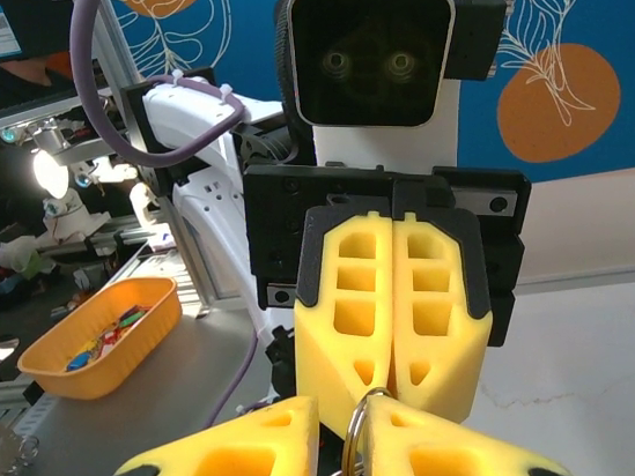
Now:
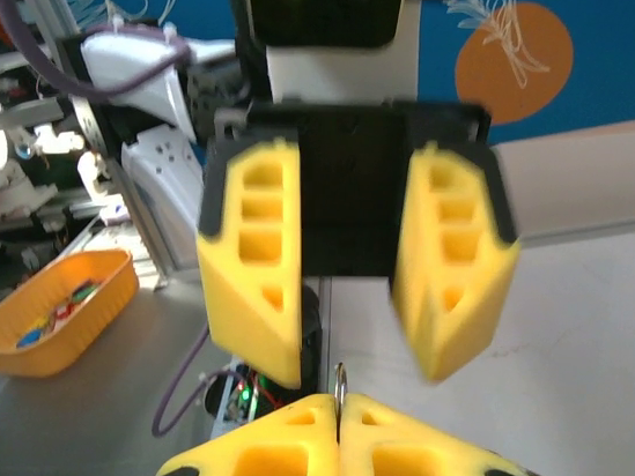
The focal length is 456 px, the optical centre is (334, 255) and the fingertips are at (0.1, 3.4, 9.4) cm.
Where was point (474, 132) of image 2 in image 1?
[513, 202]
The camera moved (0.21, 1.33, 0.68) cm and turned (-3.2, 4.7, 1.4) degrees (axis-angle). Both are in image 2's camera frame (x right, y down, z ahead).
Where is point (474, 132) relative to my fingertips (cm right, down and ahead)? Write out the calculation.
Match in image 1: (513, 202)
Lens distortion: small
Without the rotation = (513, 202) rotated by (3.2, -4.7, -1.4) degrees = (471, 174)
Disparity in y = 174 − 132 = 42 px
Pixels from centre = 174 − 255 = -81 px
Depth = (focal length × move down − pixels from centre × move ahead) ÷ disparity = (456 × 1.33 − (-81) × 0.68) ÷ 42 = (606.48 − (-55.08)) ÷ 42 = 661.56 ÷ 42 = 15.8 cm
Right of the camera = (x − centre x) × depth ÷ focal length = (474 − 334) × 15.8 ÷ 456 = 4.9 cm
Down from the camera = (y − centre y) × depth ÷ focal length = (132 − 255) × 15.8 ÷ 456 = -4.3 cm
From the fingertips = (right, down, depth) − fingertips = (4.9, -4.3, 15.8) − (0.1, 3.4, 9.4) = (4.8, -7.7, 6.4) cm
Between the fingers? no
